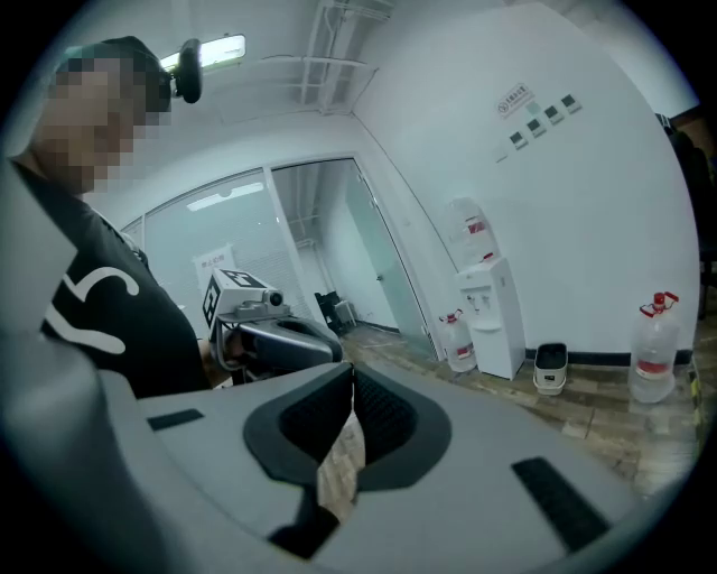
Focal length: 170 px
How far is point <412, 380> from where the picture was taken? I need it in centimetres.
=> Its depth is about 7.7 cm.
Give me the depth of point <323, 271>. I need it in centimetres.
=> That's 427.3 cm.
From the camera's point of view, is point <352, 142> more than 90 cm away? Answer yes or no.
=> yes
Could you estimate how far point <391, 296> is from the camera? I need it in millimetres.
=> 2187 mm or so.
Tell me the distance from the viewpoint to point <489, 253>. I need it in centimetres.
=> About 95.9 cm.
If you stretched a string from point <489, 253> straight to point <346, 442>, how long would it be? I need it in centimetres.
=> roughly 169.8 cm
